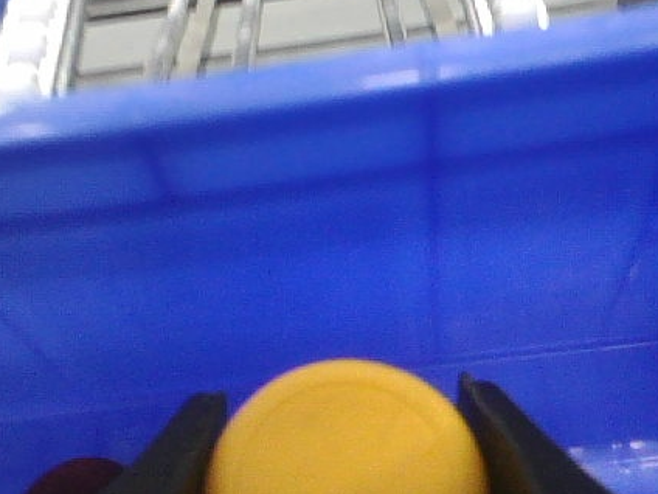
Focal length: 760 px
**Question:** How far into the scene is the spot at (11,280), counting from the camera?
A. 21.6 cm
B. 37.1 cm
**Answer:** A.

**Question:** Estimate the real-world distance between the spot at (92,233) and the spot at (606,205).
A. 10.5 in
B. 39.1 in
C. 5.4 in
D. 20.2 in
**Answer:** C.

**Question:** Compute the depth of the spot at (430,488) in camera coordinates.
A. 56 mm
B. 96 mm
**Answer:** B.

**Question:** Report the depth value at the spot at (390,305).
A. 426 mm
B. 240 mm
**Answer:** B.

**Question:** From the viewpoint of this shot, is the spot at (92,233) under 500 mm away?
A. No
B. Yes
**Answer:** B.

